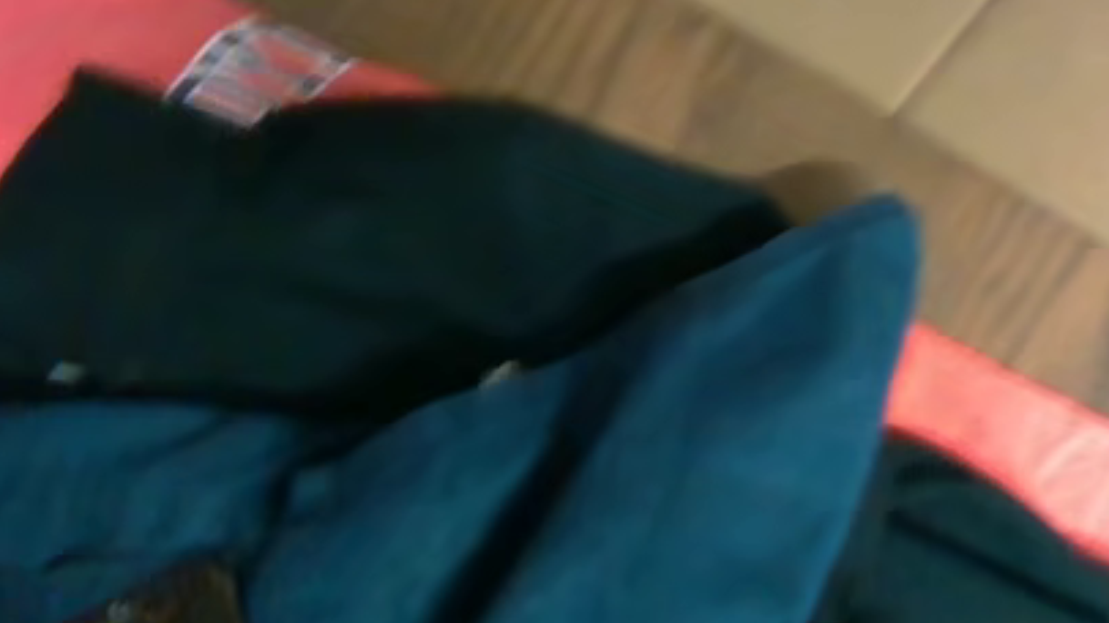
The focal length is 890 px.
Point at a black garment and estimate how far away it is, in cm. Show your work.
Location: (320, 260)
Edges: (323, 408), (340, 105)
Size in the image = √((340 - 323)² + (408 - 105)²) = 303 px
Actual size ≈ 11.9 cm
Depth = focal length × actual size / size in the image = 890 × 11.9 / 303 = 35.0 cm
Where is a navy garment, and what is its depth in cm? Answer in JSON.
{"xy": [531, 561], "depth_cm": 25.8}
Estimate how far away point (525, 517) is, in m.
0.276
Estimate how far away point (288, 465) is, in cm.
30.8
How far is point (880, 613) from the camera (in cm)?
32.5
